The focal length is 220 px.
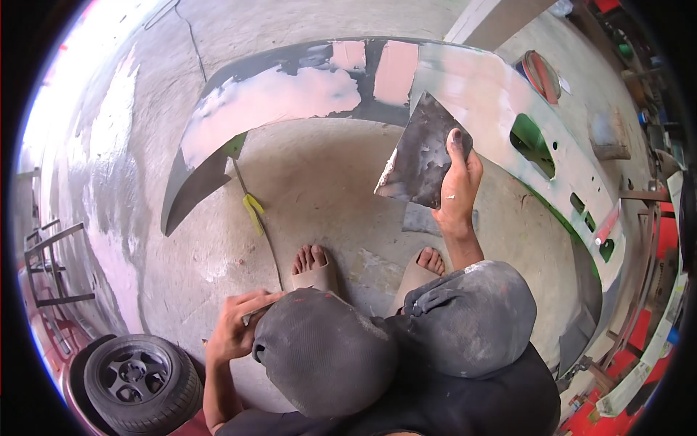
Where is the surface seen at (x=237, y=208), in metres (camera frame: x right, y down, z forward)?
(-0.338, -0.040, 0.585)

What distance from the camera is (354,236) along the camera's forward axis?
1.987ft

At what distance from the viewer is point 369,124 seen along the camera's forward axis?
1.865 ft

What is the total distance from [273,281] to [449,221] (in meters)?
0.523

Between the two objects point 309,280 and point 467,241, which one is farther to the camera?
point 309,280

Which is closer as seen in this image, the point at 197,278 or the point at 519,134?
the point at 519,134

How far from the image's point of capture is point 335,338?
0.470ft

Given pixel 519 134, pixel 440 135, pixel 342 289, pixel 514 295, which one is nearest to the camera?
pixel 514 295

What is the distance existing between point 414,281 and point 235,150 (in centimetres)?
60.5

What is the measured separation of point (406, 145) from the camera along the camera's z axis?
0.831 feet

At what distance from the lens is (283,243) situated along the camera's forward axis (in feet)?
1.979

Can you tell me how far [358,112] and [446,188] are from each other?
165 mm

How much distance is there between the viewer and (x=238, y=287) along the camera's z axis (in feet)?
2.015

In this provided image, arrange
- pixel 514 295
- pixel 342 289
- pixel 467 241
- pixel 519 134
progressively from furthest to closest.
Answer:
pixel 342 289, pixel 519 134, pixel 467 241, pixel 514 295

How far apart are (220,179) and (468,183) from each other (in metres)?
0.601

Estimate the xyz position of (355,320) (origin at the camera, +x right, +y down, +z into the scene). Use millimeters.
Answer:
(1, 75, 160)

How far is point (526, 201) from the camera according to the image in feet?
2.018

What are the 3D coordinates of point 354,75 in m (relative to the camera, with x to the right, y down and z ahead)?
(0.000, -0.217, 0.280)

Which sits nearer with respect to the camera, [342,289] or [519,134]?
[519,134]

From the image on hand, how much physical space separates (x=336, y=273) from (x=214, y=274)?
400mm

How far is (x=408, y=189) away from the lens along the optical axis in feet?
0.901

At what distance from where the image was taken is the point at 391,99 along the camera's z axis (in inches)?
11.37

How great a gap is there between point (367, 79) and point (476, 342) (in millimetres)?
349
